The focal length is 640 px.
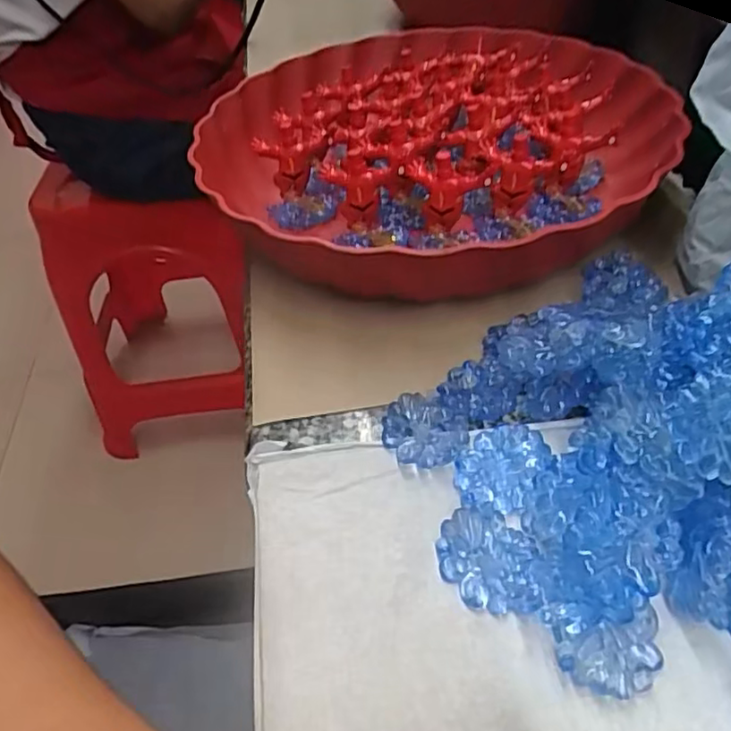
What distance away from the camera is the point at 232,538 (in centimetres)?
127.5

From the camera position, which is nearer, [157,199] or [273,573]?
[273,573]

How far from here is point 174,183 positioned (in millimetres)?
881

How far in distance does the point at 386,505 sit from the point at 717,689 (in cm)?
11.3

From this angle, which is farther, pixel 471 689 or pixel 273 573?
pixel 273 573

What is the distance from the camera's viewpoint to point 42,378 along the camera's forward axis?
4.005 ft

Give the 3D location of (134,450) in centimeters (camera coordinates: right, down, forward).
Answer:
(-43.7, 16.1, 120.3)

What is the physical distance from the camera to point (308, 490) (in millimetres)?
236

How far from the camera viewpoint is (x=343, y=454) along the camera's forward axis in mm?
244

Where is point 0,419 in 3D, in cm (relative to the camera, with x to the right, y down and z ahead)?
(-75.6, 11.1, 131.5)

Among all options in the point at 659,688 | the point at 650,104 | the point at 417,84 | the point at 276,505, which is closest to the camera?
the point at 659,688

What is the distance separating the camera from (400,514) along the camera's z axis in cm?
22.7

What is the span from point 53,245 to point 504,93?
0.835 meters

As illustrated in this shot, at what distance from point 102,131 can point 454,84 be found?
1.944 ft

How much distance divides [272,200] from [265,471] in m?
0.180

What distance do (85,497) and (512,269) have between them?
1.204 m

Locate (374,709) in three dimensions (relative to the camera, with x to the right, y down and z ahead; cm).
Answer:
(0.3, 10.0, 18.4)

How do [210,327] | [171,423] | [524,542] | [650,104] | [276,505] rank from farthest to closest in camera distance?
[210,327], [171,423], [650,104], [276,505], [524,542]

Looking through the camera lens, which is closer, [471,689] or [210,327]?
[471,689]

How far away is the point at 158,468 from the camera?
121.6cm

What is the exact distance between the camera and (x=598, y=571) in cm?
18.0

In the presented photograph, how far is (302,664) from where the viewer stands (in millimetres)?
195

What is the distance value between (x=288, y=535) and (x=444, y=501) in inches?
2.23
